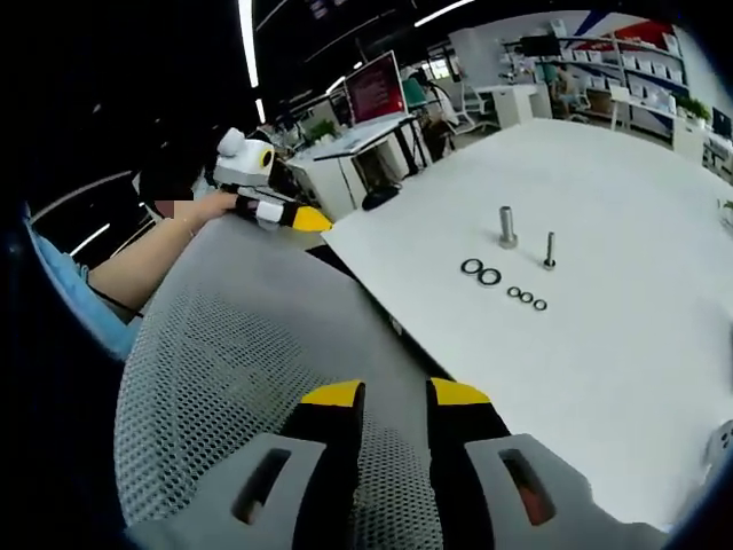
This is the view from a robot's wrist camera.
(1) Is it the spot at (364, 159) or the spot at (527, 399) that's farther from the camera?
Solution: The spot at (364, 159)
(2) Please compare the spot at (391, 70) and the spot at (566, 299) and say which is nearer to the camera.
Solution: The spot at (566, 299)
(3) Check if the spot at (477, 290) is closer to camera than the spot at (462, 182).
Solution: Yes
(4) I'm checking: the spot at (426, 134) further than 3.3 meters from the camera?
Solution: No
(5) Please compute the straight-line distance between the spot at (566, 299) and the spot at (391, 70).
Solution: 0.811 meters
